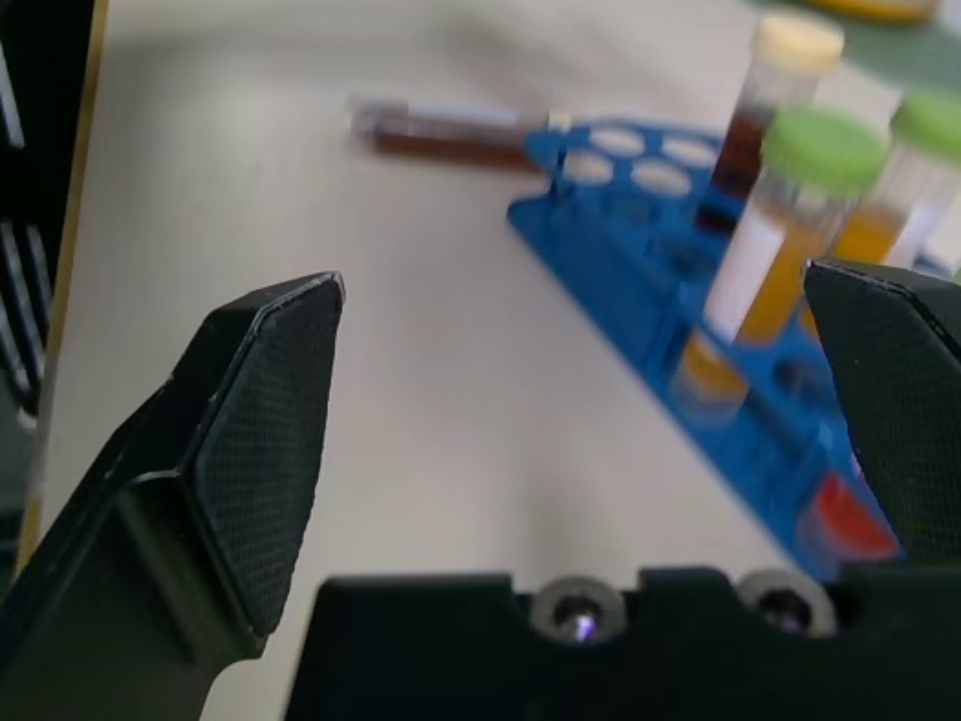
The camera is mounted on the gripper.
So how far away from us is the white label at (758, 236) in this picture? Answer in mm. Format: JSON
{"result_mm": 225}
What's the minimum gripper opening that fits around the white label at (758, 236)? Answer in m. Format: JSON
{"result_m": 0.014}
